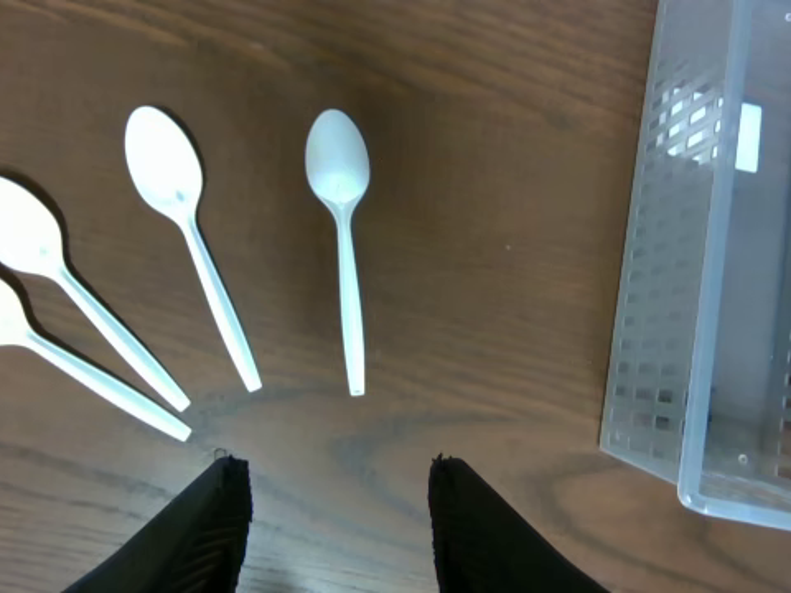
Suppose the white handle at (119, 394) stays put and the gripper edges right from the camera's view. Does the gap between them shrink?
no
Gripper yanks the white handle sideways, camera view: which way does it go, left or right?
right
